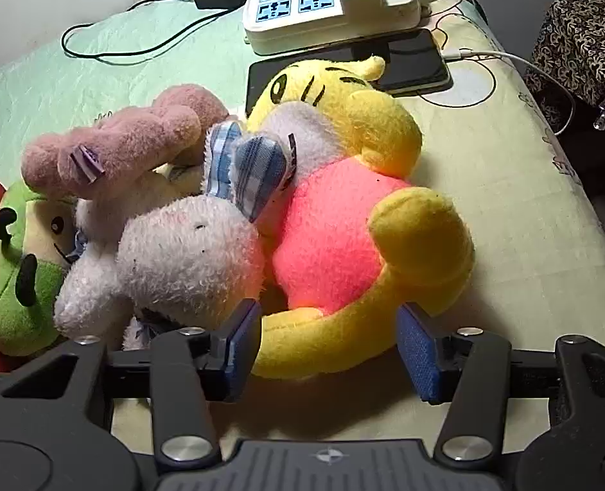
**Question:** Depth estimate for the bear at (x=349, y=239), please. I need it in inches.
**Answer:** Depth: 8.4 inches.

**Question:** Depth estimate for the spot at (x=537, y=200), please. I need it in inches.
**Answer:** The camera is 10.9 inches from the spot at (x=537, y=200).

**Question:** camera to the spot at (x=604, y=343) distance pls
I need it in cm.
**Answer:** Looks like 22.2 centimetres.

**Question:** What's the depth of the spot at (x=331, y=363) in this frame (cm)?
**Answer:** Depth: 22.3 centimetres.

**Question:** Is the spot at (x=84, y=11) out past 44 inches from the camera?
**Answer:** no

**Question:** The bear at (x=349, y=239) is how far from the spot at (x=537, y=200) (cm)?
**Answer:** That's roughly 14.4 centimetres.

